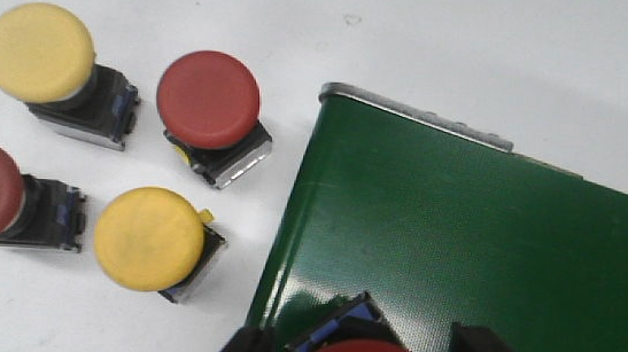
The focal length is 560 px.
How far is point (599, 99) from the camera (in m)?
0.315
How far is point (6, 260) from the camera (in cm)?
26.2
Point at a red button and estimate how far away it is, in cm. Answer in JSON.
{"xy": [207, 90], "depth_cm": 21.2}
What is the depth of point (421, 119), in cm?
22.6
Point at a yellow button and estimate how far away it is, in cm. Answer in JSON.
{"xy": [148, 233], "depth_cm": 20.2}
